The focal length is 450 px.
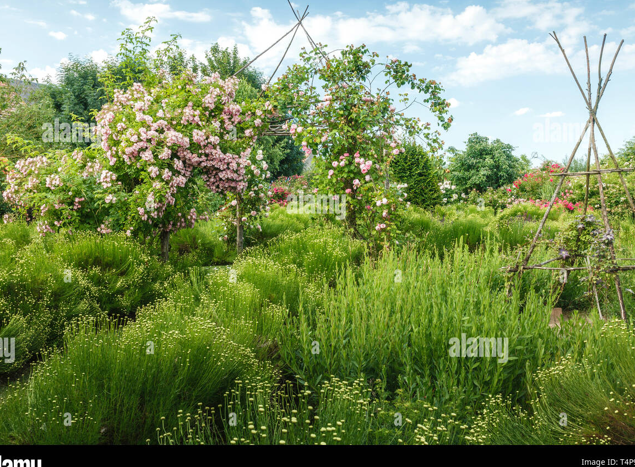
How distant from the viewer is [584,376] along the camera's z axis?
8.56 feet

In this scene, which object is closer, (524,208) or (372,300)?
(372,300)

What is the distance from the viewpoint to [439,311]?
140 inches

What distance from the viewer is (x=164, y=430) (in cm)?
235

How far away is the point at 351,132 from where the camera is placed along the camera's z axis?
6.50 metres

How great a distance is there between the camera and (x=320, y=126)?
7.06 meters

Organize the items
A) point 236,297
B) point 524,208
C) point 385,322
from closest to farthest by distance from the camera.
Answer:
point 385,322 → point 236,297 → point 524,208

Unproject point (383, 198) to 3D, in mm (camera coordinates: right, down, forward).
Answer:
(919, -487, 6227)

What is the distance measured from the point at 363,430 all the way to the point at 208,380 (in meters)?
1.00

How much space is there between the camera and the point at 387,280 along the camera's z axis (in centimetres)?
401

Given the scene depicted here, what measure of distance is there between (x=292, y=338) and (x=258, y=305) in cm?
64

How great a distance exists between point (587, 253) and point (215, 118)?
4912mm

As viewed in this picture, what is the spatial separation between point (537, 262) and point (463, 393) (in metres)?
3.21

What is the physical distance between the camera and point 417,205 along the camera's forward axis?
13348 mm

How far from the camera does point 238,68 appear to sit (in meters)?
23.3

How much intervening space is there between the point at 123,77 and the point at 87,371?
15046mm

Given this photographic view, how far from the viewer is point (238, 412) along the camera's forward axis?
2.39 meters

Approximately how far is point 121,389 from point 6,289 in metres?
2.43

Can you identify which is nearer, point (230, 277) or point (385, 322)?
point (385, 322)

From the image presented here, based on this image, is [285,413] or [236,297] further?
[236,297]

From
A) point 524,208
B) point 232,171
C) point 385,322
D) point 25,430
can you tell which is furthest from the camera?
point 524,208

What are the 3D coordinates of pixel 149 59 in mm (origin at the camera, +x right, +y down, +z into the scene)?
(-2609, -2707, 6924)
